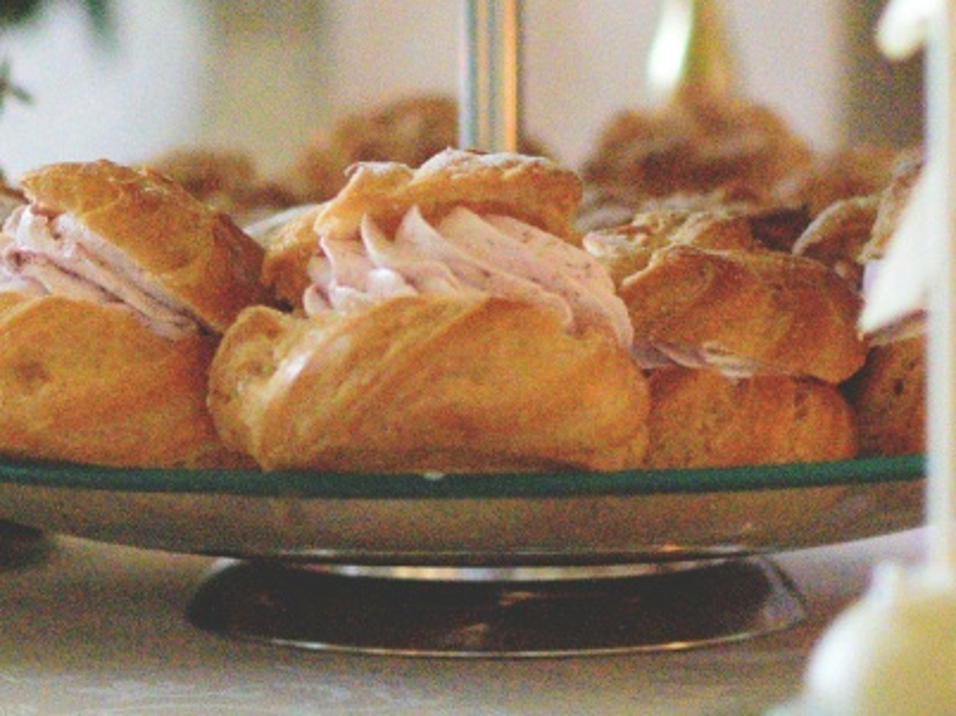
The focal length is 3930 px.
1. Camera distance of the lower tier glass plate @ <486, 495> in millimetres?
about 657 mm
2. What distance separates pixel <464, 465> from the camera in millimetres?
about 661 mm
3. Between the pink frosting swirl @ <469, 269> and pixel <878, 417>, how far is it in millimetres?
about 85 mm
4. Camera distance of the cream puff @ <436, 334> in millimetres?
about 646 mm
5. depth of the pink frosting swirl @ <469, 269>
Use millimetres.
about 663 mm
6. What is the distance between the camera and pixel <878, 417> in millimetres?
about 696 mm
